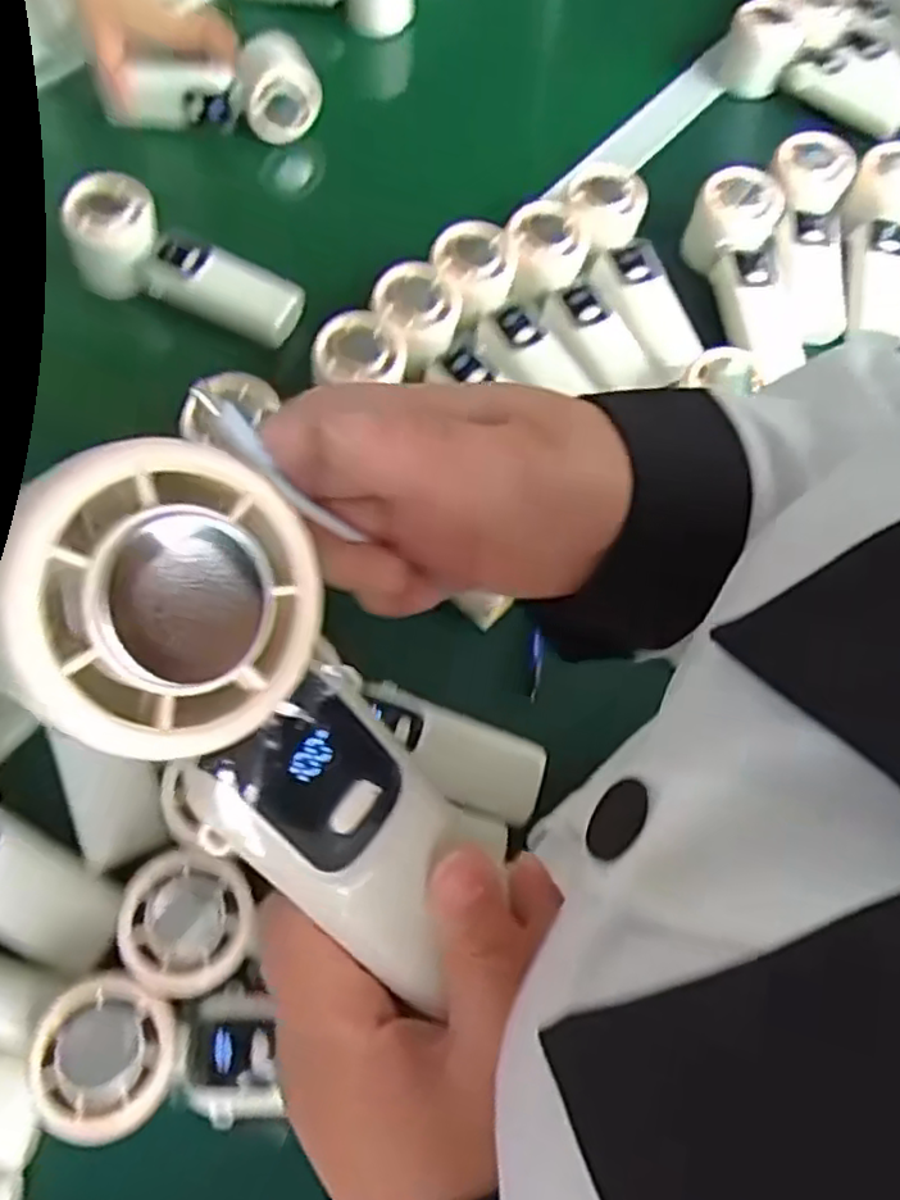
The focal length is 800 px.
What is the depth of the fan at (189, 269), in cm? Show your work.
Opposite edges: (62, 200), (281, 346)
Actual size: about 18.4 cm
Apparent size = sqrt((281 - 62)^2 + (346 - 200)^2) = 263 px
Depth = focal length * actual size / apparent size = 800 * 18.4 / 263 = 56.0 cm
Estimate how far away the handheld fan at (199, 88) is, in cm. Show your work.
Opposite edges: (128, 69), (323, 95)
Actual size: about 15.8 cm
Apparent size = sqrt((323 - 128)^2 + (95 - 69)^2) = 197 px
Depth = focal length * actual size / apparent size = 800 * 15.8 / 197 = 64.2 cm
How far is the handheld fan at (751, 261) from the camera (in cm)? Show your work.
Opposite edges: (735, 166), (765, 383)
Actual size: about 16.2 cm
Apparent size = sqrt((765 - 735)^2 + (383 - 166)^2) = 219 px
Depth = focal length * actual size / apparent size = 800 * 16.2 / 219 = 59.2 cm
